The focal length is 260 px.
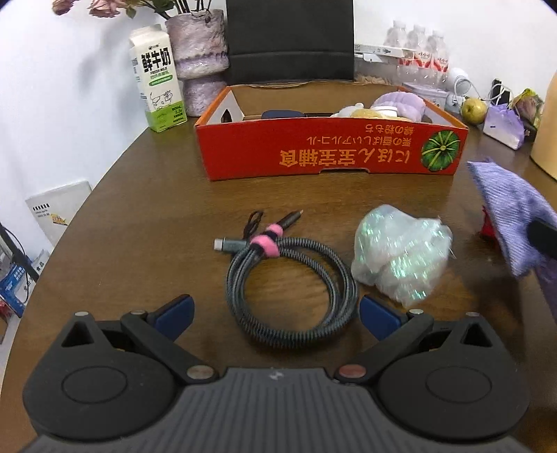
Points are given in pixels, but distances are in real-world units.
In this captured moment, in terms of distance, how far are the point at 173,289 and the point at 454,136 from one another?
342mm

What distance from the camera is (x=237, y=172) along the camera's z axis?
11.42 inches

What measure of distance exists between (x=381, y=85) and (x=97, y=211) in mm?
513

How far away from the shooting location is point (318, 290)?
0.595 ft

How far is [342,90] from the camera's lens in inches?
16.46

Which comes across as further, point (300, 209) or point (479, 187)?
point (300, 209)

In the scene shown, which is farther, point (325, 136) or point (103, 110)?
point (103, 110)

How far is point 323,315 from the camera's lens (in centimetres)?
16.6

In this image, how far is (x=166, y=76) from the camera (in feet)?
1.362

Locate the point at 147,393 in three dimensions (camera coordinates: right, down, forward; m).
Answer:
(-0.030, 0.037, 0.046)

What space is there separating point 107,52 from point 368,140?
0.690m

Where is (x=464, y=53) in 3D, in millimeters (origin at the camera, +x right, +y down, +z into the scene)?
(550, -523, 470)

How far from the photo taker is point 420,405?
0.042 metres

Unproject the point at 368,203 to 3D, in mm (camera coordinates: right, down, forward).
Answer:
(92, -29, 251)

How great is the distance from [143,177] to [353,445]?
37.6 cm

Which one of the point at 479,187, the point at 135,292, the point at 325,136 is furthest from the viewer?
the point at 325,136

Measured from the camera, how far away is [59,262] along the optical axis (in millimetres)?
216

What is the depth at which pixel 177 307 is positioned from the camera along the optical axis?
116 mm

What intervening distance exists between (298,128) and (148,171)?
0.230 m

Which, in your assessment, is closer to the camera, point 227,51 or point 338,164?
point 338,164

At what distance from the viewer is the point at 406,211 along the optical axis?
0.239 meters

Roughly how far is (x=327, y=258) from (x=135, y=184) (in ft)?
0.904

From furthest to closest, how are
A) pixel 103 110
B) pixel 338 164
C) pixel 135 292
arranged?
pixel 103 110 → pixel 338 164 → pixel 135 292
